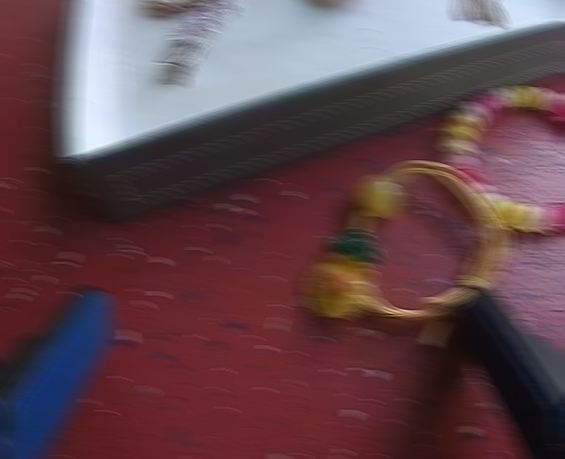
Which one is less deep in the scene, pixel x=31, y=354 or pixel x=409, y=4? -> Pixel x=31, y=354.
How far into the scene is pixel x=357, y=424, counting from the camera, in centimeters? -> Approx. 10.7 cm.
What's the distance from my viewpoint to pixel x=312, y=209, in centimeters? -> Approx. 14.0 cm.
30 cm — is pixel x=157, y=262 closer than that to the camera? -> Yes.
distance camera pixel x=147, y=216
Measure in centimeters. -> Approx. 14.6 cm.
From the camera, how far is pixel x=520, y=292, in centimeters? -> Approx. 11.7 cm.
